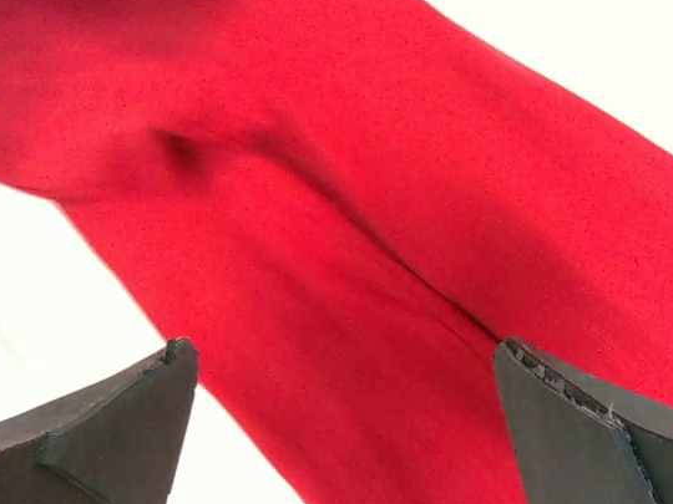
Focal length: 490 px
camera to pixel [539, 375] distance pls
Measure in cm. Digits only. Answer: 11.3
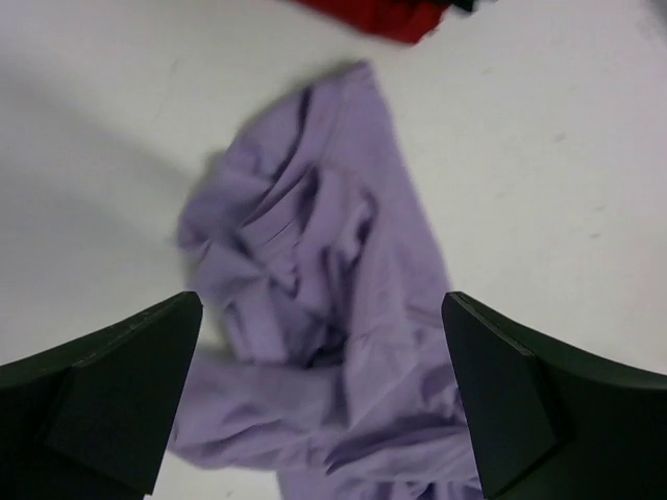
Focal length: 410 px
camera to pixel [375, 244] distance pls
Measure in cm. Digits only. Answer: 28.4
